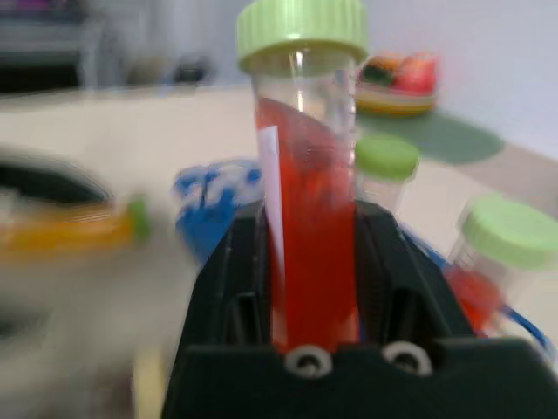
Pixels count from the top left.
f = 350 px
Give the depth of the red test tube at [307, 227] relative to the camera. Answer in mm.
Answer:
About 84 mm from the camera.
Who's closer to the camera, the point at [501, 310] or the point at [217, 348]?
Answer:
It looks like the point at [217, 348] is nearer.
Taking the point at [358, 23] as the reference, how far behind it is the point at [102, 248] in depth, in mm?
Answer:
By about 181 mm.
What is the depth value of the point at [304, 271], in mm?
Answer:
87 mm.
